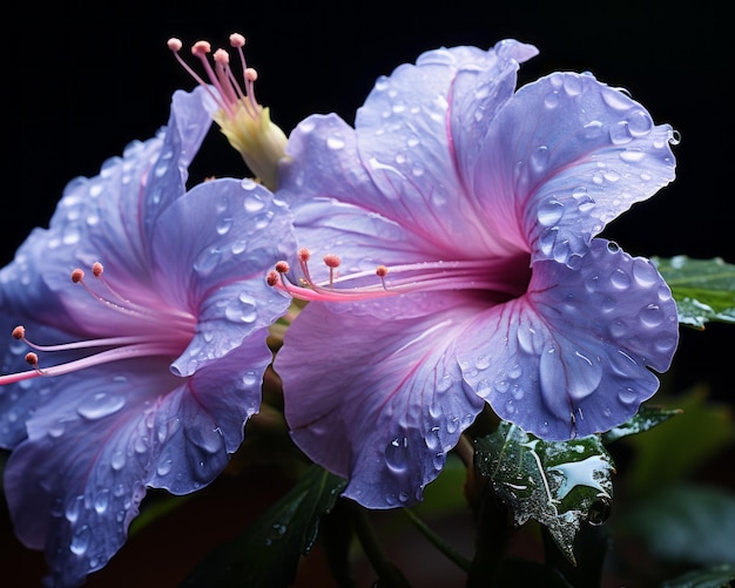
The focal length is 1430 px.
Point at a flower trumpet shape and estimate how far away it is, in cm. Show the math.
Position in the image: (466, 265)
Edges: (346, 494), (579, 75)
Apparent size = sqrt((579 - 346)^2 + (494 - 75)^2) = 479 px
True size: about 9.5 cm
Distance = focal length * true size / apparent size = 1430 * 9.5 / 479 = 28.4 cm
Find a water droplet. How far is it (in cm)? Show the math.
Position in the image: (100, 405)
Edges: (76, 411), (125, 400)
Apparent size = sqrt((125 - 76)^2 + (411 - 400)^2) = 50 px
True size: about 1.1 cm
Distance = focal length * true size / apparent size = 1430 * 1.1 / 50 = 31.5 cm
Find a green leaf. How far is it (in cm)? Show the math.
Position in the image: (548, 480)
Edges: (476, 444), (608, 509)
Apparent size = sqrt((608 - 476)^2 + (509 - 444)^2) = 147 px
True size: about 2.8 cm
Distance = focal length * true size / apparent size = 1430 * 2.8 / 147 = 27.2 cm
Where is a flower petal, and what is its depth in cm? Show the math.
Position in the image: (128, 205)
Edges: (55, 323), (201, 88)
Apparent size = sqrt((201 - 55)^2 + (323 - 88)^2) = 277 px
True size: about 6.3 cm
Distance = focal length * true size / apparent size = 1430 * 6.3 / 277 = 32.5 cm
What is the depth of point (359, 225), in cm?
30.3
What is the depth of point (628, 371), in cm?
25.9
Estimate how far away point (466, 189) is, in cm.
29.9
